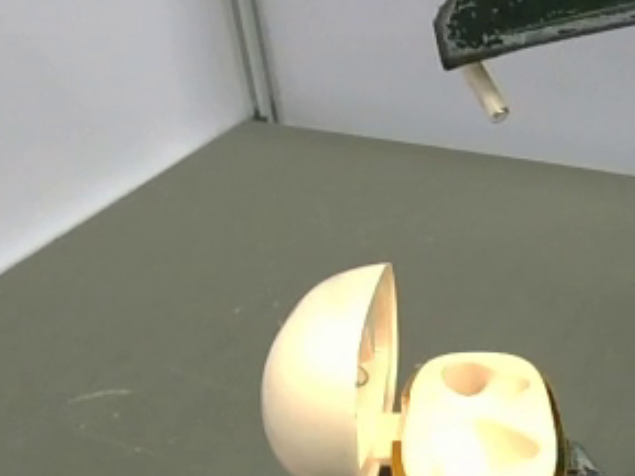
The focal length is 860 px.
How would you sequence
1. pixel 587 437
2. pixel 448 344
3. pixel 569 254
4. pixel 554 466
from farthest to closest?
pixel 569 254, pixel 448 344, pixel 587 437, pixel 554 466

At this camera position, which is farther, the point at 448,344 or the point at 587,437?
the point at 448,344

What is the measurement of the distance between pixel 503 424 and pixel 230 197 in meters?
0.753

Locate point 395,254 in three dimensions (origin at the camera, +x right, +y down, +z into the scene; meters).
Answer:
(0.066, 0.014, 0.722)

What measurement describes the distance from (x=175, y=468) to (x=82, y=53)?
0.474m

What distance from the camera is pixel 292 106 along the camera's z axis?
1067 millimetres

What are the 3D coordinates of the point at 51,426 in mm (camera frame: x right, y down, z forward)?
(-172, 124, 589)

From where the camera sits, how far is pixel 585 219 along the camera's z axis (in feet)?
2.398

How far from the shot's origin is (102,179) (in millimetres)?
910

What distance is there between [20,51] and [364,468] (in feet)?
2.546

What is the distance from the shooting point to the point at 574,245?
692 mm

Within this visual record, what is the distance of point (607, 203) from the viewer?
750mm

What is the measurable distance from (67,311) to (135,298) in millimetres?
52

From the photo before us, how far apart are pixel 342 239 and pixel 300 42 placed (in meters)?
0.340

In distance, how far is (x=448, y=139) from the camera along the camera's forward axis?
3.149ft

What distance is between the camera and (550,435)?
113 millimetres

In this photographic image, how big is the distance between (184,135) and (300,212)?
9.46 inches

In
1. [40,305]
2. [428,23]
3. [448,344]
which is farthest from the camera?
[428,23]

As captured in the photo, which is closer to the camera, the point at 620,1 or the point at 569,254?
the point at 620,1

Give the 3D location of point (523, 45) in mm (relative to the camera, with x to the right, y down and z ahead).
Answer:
(52, -49, 221)

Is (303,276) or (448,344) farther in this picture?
(303,276)

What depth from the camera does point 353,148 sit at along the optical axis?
3.039 feet

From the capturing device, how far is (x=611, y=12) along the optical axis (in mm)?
209
